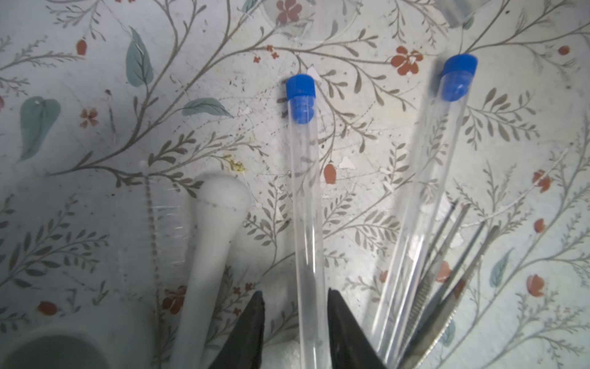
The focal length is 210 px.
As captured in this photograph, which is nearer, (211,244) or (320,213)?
(211,244)

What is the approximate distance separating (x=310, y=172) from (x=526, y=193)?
12.9 cm

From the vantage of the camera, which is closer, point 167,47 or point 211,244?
point 211,244

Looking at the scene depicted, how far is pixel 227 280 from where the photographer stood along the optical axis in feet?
0.361

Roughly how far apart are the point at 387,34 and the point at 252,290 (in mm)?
159

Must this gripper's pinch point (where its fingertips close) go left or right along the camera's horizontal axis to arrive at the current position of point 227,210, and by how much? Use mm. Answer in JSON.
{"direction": "left", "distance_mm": 29}

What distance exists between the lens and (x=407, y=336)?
110 mm

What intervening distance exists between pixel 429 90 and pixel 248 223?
0.422 feet

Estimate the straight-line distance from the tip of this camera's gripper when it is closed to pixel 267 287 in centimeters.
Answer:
2.2

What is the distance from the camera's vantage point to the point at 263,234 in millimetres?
113

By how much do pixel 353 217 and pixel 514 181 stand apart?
10.0cm

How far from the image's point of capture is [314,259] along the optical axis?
11.3 centimetres

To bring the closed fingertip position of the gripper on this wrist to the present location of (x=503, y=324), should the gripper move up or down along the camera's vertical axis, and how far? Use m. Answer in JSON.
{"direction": "down", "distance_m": 0.023}

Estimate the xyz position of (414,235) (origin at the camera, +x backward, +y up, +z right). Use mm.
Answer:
(-117, -27, 67)

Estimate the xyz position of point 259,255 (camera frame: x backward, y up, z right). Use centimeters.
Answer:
(-11.2, -3.6, -1.9)

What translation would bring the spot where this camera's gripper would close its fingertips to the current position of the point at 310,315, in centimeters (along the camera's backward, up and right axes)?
(-1.5, -1.3, 0.9)

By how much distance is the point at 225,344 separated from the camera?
65 mm

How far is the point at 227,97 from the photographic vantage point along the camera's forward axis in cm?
11.7

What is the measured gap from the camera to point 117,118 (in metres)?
0.113

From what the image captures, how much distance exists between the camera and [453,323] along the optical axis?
0.115 meters

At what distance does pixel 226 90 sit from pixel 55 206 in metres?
0.105

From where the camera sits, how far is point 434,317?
4.46 inches

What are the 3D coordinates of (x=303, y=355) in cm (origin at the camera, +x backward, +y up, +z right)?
(-10.8, -8.3, 0.4)

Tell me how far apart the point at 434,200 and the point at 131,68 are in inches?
7.27
